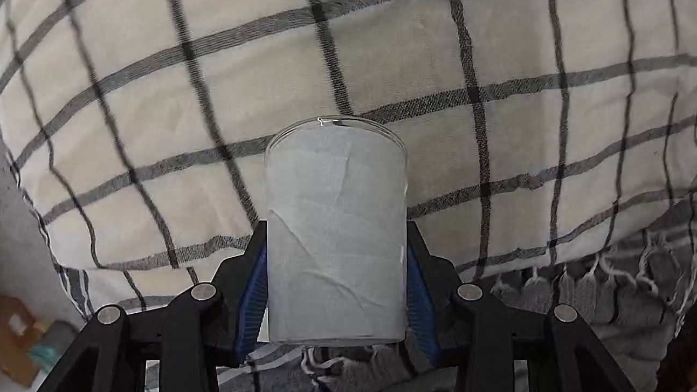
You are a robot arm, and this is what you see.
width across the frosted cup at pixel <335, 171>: 4.2 centimetres
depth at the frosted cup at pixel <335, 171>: 9.6 centimetres
